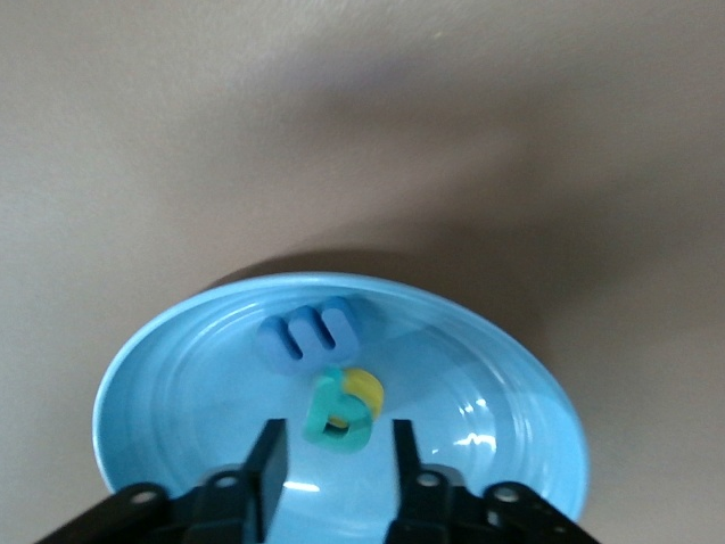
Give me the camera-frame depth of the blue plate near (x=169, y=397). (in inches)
7.3 in

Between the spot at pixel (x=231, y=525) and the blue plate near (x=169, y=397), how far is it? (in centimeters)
10.8 cm

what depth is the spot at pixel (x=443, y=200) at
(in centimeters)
14.8 cm

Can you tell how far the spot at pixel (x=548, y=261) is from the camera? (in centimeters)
15.4 cm

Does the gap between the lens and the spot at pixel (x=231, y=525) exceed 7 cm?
Yes

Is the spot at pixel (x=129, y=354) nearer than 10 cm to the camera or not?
No

